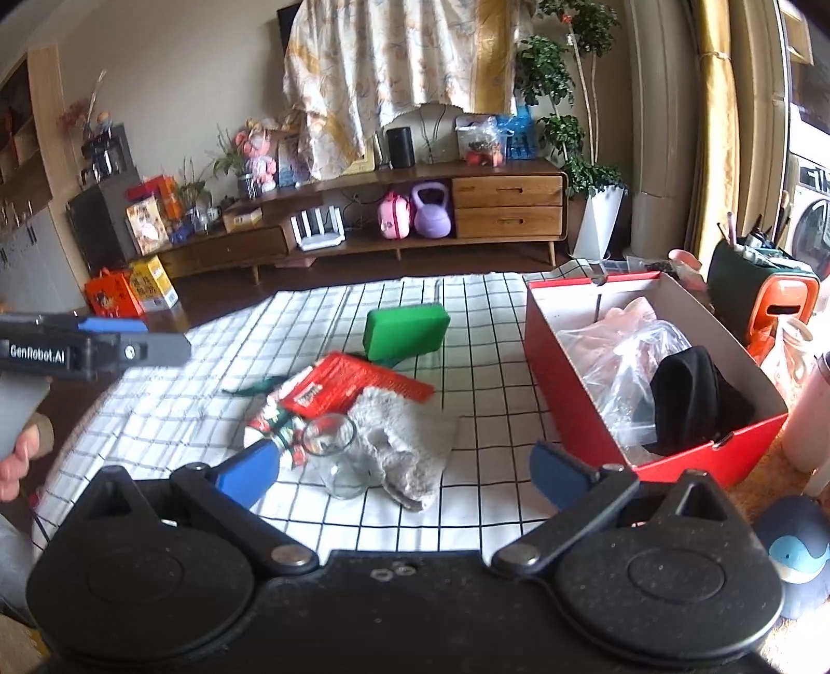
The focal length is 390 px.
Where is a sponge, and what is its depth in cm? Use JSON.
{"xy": [399, 333], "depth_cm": 50.2}
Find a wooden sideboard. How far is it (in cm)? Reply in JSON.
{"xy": [514, 202], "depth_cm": 160.1}
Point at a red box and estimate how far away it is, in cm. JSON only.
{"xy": [571, 303], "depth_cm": 46.9}
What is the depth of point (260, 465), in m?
0.112
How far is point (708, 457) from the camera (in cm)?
24.3
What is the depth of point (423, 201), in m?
1.742
